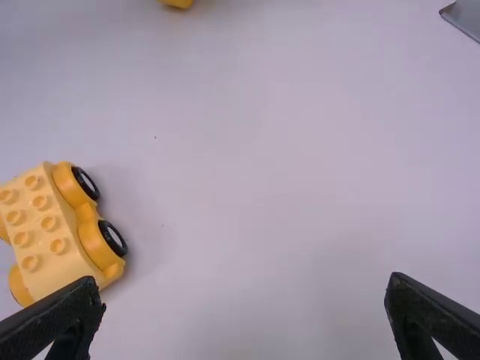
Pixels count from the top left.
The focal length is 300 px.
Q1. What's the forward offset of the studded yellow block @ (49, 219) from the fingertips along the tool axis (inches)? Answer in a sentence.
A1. In the gripper's forward direction, the gap from the tips to the studded yellow block @ (49, 219) measures 2.9 in.

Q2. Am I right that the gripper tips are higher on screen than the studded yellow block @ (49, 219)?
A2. No.

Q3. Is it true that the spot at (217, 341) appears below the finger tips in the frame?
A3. Yes.

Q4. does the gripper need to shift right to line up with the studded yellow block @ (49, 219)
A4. no

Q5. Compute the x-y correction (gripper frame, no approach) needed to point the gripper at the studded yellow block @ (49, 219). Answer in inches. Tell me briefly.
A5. Move the gripper 4.5 in left and 0.8 in down.

